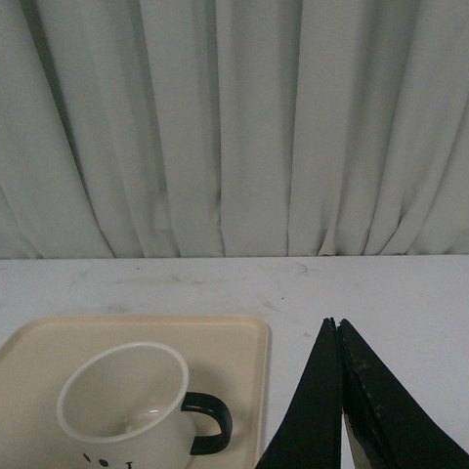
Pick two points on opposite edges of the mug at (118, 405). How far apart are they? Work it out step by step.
Actual size ≈ 11.7 cm
Edge pixels: (57, 405), (225, 405)
Size in the image = 225 − 57 = 168 px
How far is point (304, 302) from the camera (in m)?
0.524
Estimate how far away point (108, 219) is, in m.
0.569
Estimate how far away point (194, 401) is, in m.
0.288
